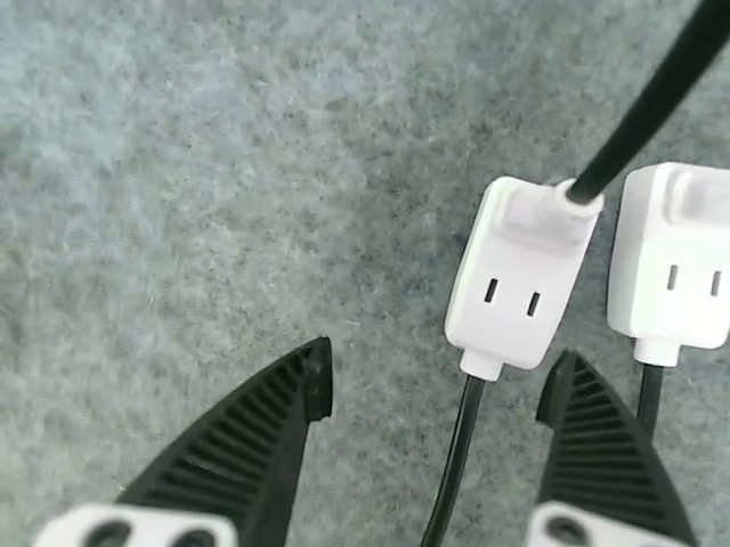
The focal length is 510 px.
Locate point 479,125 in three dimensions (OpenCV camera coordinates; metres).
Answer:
(0.032, -0.046, 0.159)

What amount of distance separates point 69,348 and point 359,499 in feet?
0.344

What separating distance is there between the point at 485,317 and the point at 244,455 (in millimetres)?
78

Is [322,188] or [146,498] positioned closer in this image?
[146,498]

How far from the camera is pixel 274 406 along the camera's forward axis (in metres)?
0.102

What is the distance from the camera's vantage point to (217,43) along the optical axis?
158mm

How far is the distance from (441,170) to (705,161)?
0.267 ft

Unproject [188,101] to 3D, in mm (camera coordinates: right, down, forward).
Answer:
(-58, -53, 159)

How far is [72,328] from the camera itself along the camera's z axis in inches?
6.47

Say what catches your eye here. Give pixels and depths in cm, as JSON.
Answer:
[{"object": "plug", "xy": [537, 211], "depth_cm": 12.3}]

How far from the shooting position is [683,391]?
16.3 cm

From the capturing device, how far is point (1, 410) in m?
0.166

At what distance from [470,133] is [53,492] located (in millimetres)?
177

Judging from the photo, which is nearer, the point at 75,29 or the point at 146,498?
the point at 146,498

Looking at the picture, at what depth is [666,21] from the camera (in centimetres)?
15.6

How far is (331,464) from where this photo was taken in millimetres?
165

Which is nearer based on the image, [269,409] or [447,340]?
[269,409]

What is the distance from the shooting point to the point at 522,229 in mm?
131
